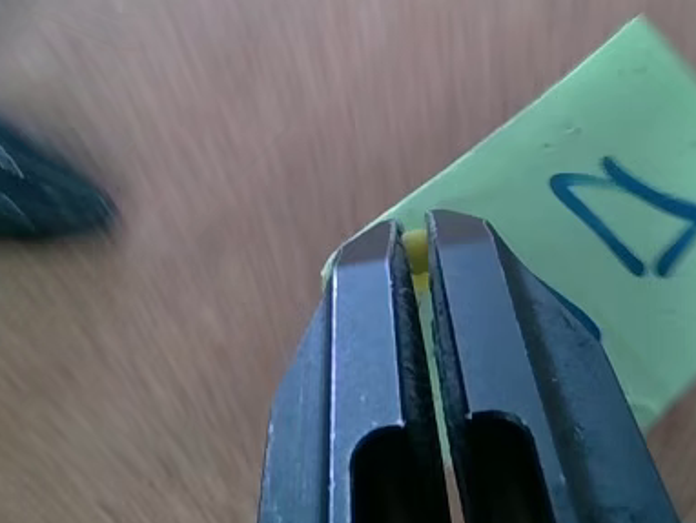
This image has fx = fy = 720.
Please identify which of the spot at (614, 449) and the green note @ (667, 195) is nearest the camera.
the spot at (614, 449)

